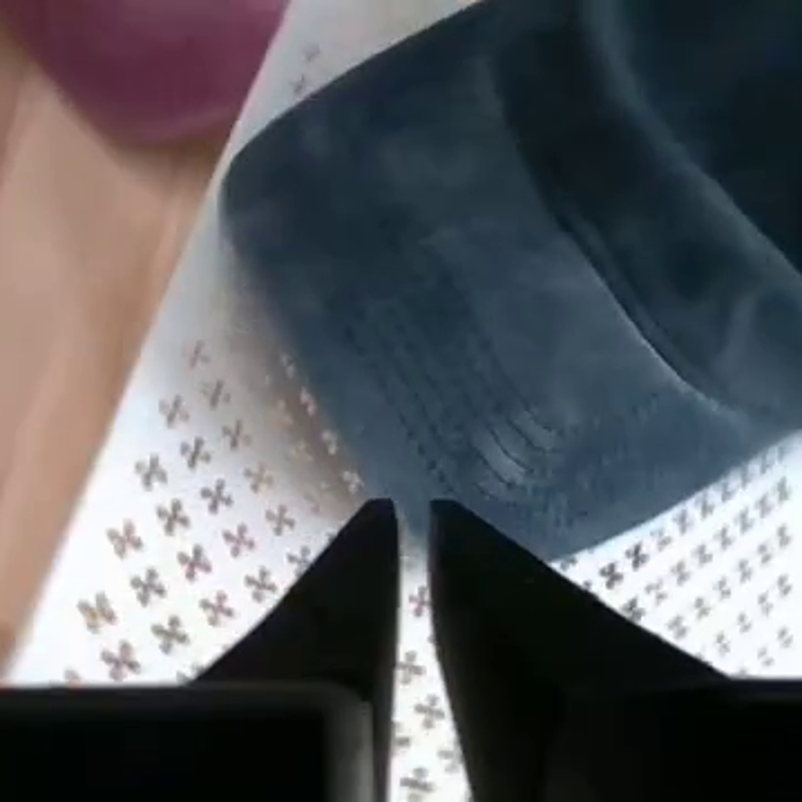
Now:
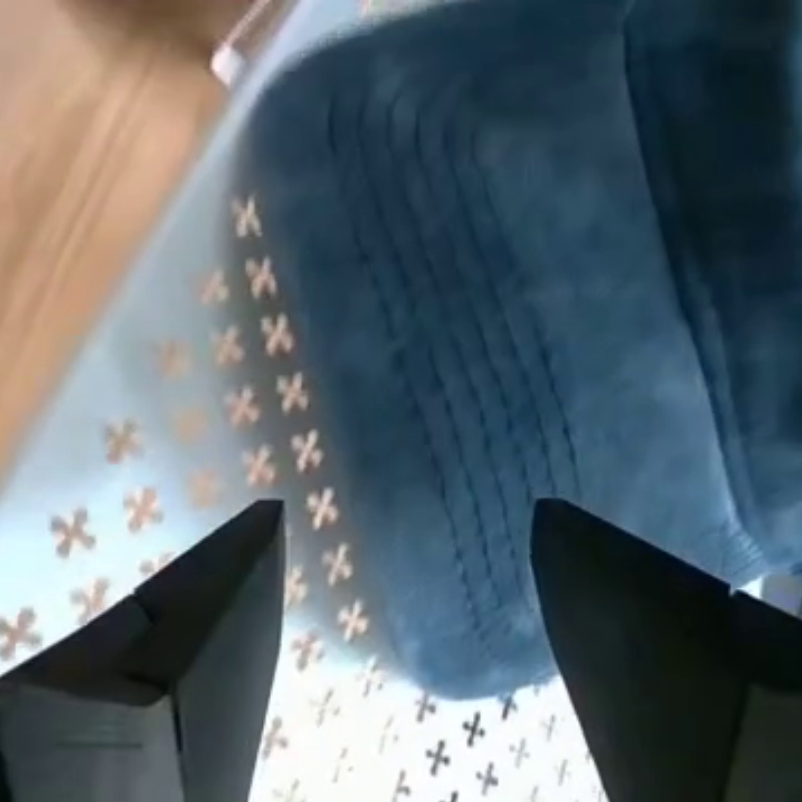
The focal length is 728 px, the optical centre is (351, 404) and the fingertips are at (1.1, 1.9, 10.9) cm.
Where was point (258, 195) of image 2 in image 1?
[231, 233]
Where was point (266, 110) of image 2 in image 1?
[230, 176]
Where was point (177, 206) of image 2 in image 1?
[189, 262]
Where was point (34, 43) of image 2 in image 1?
[108, 202]
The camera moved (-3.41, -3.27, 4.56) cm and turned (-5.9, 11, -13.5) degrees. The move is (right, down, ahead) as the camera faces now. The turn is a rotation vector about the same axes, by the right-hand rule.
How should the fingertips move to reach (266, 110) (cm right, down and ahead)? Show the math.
Match in image 1: (230, 176)
Lens distortion: small
With the camera's turn undone = (230, 176) rotated by (5.9, -11, 13.5) degrees = (145, 37)
Disparity in x = 145 - 266 = -121 px
Pixels from centre = 145 - 351 = -206 px
Depth = (focal length × move right - pixels from centre × move ahead) / disparity = (728 × (-3.41) - (-206) × 4.56) / (-121) = (-2482.48 - (-939.36)) / (-121) = -1543.12 / (-121) = 12.8 cm
Right of the camera = (x - centre x) × depth / focal length = (266 - 351) × 12.8 / 728 = -1.5 cm
Down from the camera = (y - centre y) × depth / focal length = (110 - 404) × 12.8 / 728 = -5.2 cm
From the fingertips = (right, down, depth) - fingertips = (-1.5, -5.2, 12.8) - (1.1, 1.9, 10.9) = (-2.6, -7.1, 1.9) cm
Is that point where the fingertips would close? no
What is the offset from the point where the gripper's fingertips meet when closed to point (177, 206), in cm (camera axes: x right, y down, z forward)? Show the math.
Match in image 1: (189, 262)
Lens distortion: small
With the camera's turn undone = (189, 262) rotated by (5.9, -11, 13.5) degrees = (79, 117)
Disparity in x = 79 - 177 = -98 px
Pixels from centre = 79 - 351 = -272 px
Depth = (focal length × move right - pixels from centre × move ahead) / disparity = (728 × (-3.41) - (-272) × 4.56) / (-98) = (-2482.48 - (-1240.32)) / (-98) = -1242.16 / (-98) = 12.7 cm
Right of the camera = (x - centre x) × depth / focal length = (177 - 351) × 12.7 / 728 = -3.0 cm
Down from the camera = (y - centre y) × depth / focal length = (206 - 404) × 12.7 / 728 = -3.5 cm
From the fingertips = (right, down, depth) - fingertips = (-3.0, -3.5, 12.7) - (1.1, 1.9, 10.9) = (-4.1, -5.4, 1.8) cm
Is that point where the fingertips would close? no
